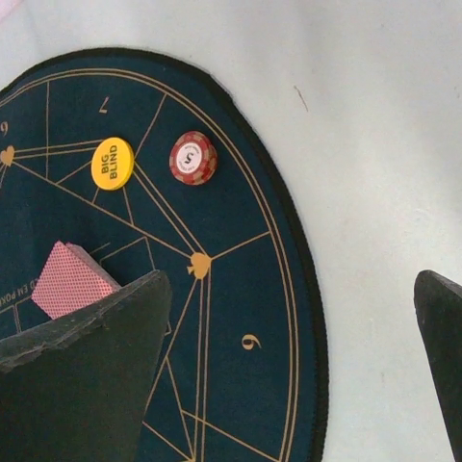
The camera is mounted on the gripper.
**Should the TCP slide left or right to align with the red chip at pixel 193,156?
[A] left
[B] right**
[A] left

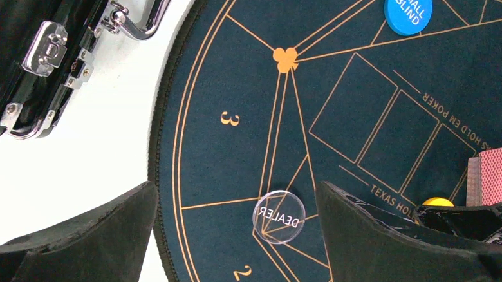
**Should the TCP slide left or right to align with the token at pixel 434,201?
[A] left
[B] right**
[B] right

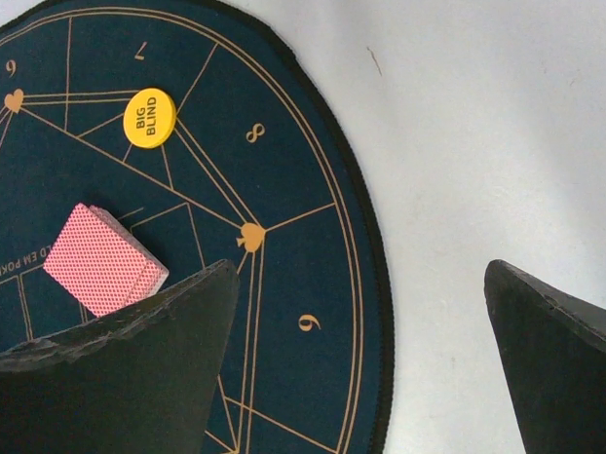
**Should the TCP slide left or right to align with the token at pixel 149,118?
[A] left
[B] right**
[A] left

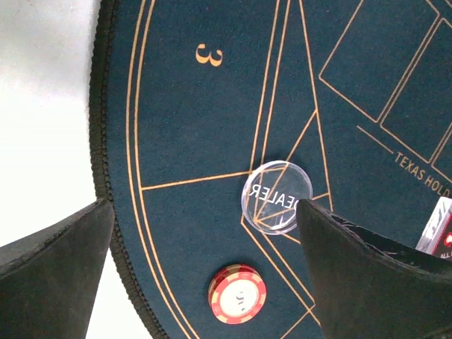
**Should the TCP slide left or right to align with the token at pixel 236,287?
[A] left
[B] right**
[B] right

